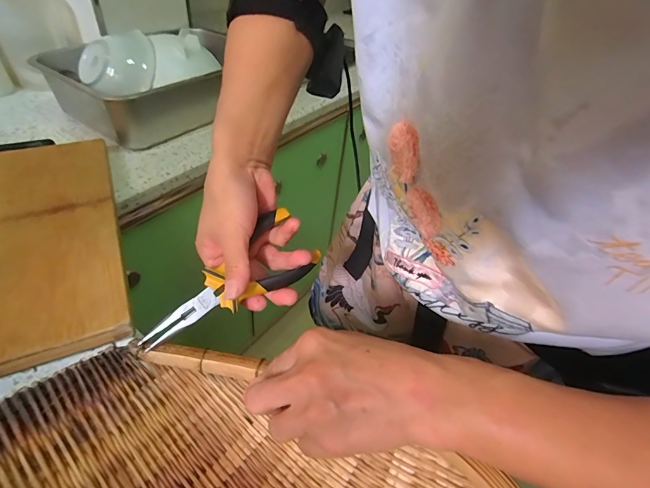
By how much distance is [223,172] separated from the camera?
286 millimetres

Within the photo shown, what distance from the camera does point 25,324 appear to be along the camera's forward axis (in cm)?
32.1

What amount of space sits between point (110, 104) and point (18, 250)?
0.26 meters

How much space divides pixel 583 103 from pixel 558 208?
6.0 centimetres

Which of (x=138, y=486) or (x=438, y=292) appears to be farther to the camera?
(x=438, y=292)

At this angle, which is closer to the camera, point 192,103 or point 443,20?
point 443,20

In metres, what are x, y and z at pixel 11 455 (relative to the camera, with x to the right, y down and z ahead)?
(-0.203, 0.137, 0.224)

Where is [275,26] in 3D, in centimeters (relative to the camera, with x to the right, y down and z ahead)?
(-4.3, -18.5, 30.8)

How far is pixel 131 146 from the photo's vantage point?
589mm

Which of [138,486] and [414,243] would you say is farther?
[414,243]

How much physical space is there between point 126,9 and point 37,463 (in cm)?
89.6

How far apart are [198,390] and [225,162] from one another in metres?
0.18

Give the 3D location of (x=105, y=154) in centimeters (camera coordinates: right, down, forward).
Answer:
(-34.6, -14.0, 55.5)

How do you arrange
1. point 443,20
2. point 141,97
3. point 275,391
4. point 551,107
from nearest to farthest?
point 551,107, point 443,20, point 275,391, point 141,97

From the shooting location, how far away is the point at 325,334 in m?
0.23

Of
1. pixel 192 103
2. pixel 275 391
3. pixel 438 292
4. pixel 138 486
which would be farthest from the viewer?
pixel 192 103

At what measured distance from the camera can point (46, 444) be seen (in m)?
0.24

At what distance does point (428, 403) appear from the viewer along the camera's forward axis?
0.21 meters

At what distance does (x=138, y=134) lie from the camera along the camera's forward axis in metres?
0.57

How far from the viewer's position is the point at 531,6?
14.4 cm

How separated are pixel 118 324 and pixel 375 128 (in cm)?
28.9

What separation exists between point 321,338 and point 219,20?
1.26 meters

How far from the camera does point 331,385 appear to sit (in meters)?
0.21
